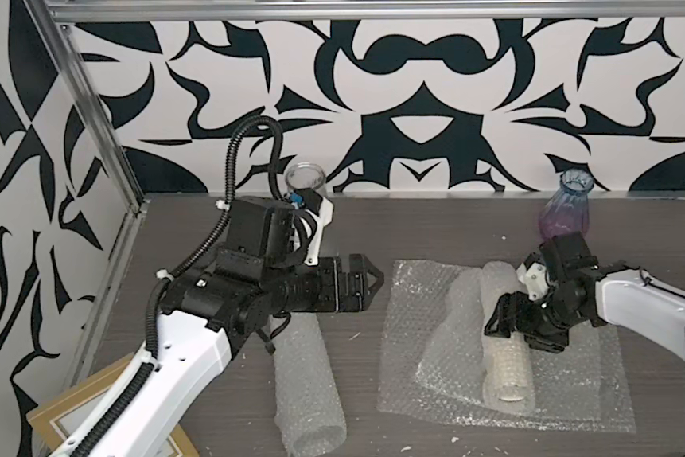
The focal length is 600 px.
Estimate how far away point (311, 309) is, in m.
0.704
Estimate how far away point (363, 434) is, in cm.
91.4
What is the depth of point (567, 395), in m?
0.942
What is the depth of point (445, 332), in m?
0.976
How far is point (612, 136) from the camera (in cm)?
117.9
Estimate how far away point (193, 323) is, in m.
0.528
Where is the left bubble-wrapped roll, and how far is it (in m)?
(306, 394), 0.862 m
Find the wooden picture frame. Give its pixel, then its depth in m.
(175, 455), 0.864 m
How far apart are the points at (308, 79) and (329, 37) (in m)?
0.090
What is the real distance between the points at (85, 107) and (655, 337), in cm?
99.7
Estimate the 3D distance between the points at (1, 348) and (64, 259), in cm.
19.4
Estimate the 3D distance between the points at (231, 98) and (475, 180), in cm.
50.2
